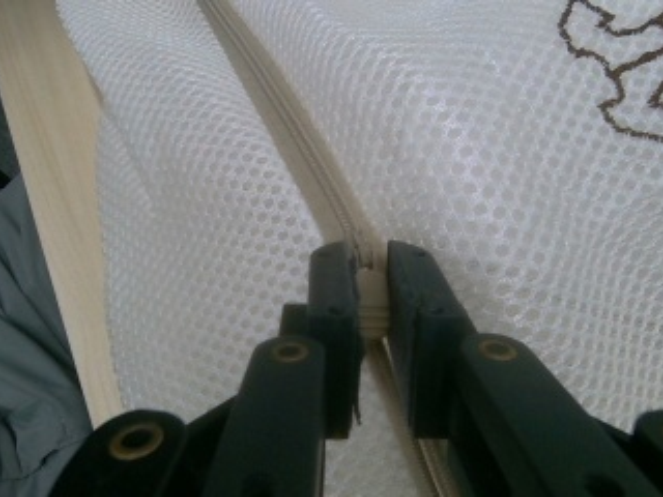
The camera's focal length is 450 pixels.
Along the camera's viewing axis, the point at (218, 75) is 6.0 inches out.
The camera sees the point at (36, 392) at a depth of 8.8 inches.
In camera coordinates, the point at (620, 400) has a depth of 4.0 inches.
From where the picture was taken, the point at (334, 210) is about 4.4 inches away.
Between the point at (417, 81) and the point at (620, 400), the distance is 3.5 inches.
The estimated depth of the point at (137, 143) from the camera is 5.7 inches.
